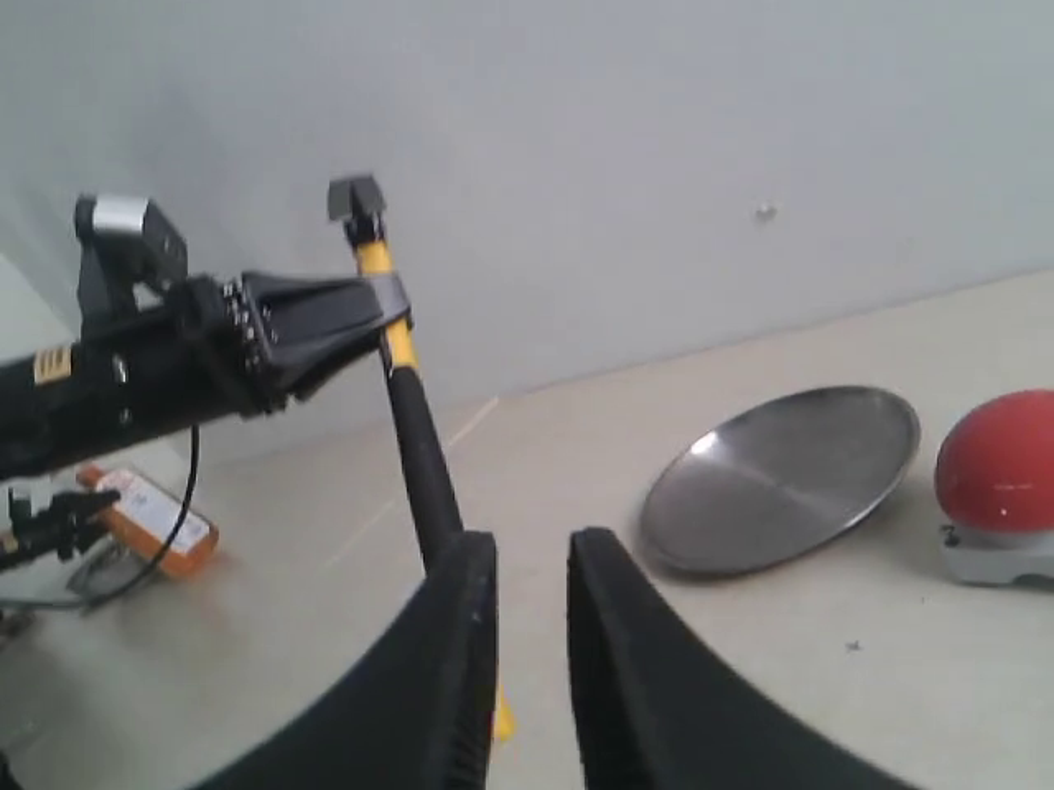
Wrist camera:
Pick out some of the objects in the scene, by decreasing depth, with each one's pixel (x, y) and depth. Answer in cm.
1. silver metal plate: [774, 483]; 57.7 cm
2. red dome button: [995, 471]; 37.2 cm

